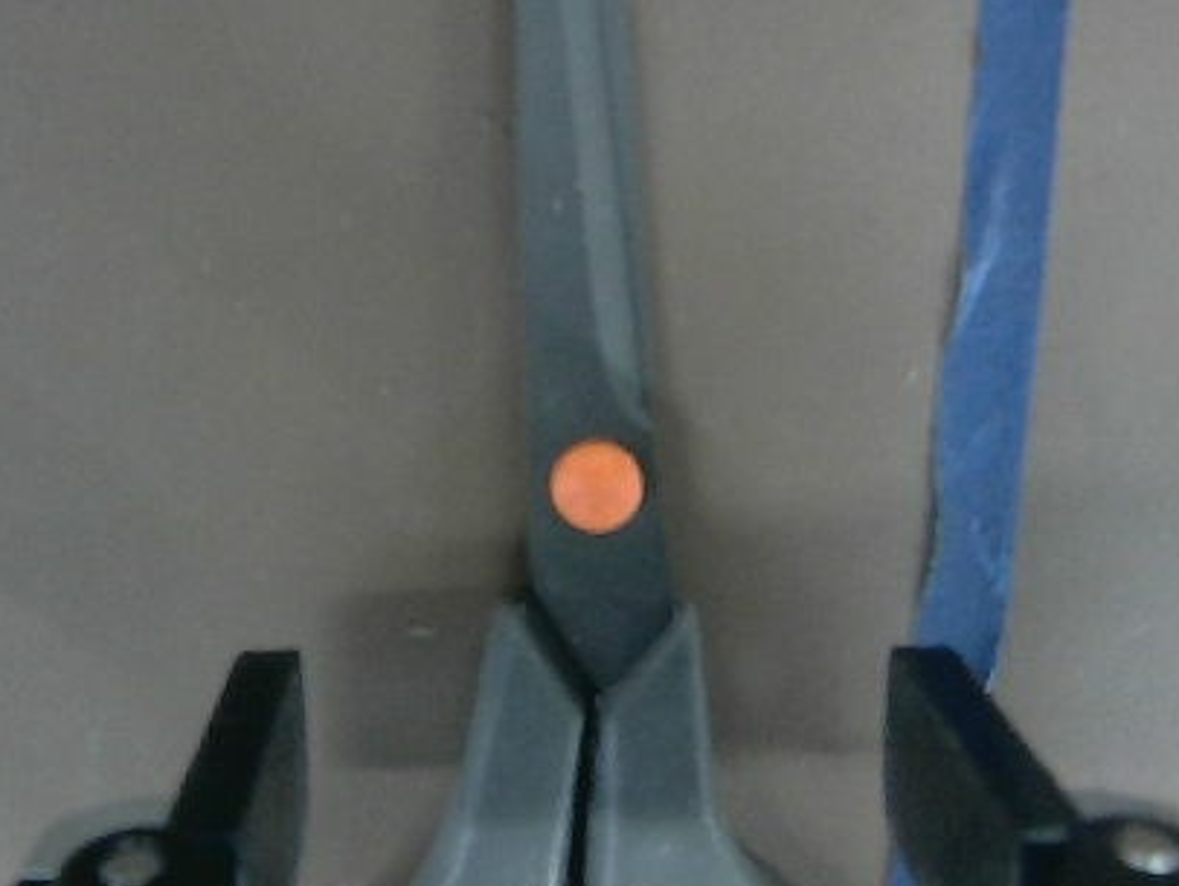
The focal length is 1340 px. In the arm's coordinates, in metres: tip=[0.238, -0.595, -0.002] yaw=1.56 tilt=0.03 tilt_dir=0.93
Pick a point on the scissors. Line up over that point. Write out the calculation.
Scissors: at (585, 875)
Spot straight below the gripper: (590, 811)
Error right in the picture: about -0.002 m
Error up in the picture: about -0.001 m
Picture right, in the arm's axes = (cos(yaw), sin(yaw)) = (cos(1.56), sin(1.56)) = (0.011, 1.000)
Picture up, in the arm's axes = (-sin(yaw), cos(yaw)) = (-1.000, 0.011)
Move = error right * picture right + error up * picture up = -0.002 * (0.011, 1.000) + (-0.001) * (-1.000, 0.011) = (0.001, -0.002) m
New position = tip + move = (0.238, -0.595) + (0.001, -0.002) = (0.239, -0.597) m
Distance to move = sqrt(0.001^2 + (-0.002)^2) = 0.002 m
Already lined up (within 0.02 m)? 0.002 < 0.02, so yes
